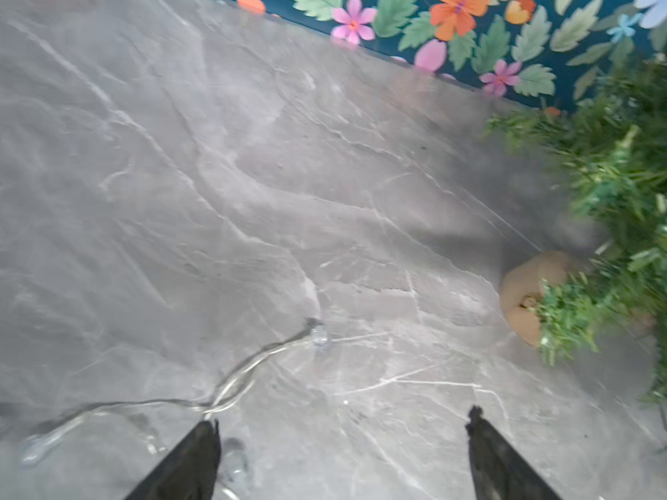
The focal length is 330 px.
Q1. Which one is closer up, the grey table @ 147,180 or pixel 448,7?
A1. The grey table @ 147,180

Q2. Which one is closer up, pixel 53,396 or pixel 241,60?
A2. Pixel 53,396

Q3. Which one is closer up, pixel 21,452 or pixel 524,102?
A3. Pixel 21,452

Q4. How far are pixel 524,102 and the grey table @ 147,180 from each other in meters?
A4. 0.577 metres

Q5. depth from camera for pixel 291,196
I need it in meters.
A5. 0.315 metres

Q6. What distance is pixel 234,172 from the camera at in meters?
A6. 0.307 metres

